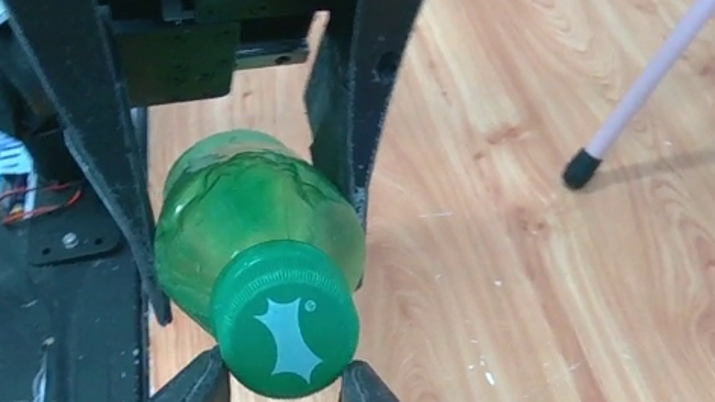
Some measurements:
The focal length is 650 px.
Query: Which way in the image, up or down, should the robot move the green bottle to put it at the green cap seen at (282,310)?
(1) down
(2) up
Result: (1) down
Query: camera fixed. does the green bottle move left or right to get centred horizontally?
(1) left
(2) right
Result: (2) right
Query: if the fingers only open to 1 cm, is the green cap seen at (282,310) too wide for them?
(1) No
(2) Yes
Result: (2) Yes
